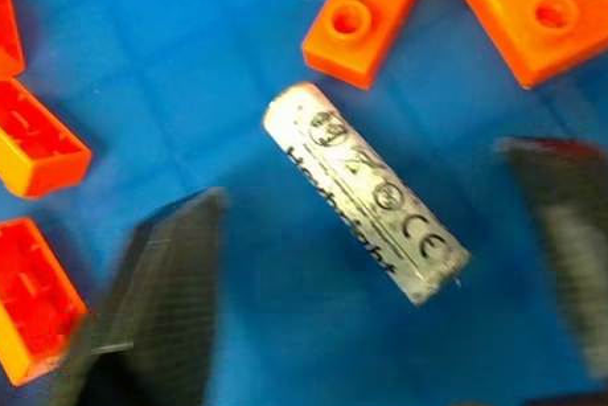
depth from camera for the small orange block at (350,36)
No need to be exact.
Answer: About 10 cm
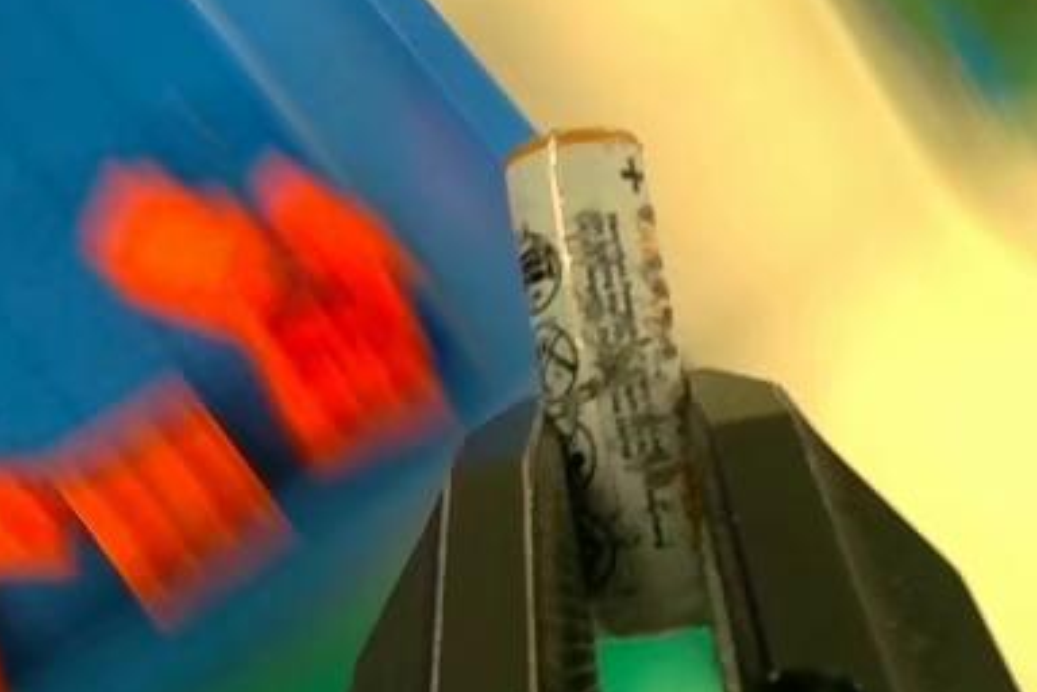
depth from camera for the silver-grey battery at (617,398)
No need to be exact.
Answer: About 9 cm
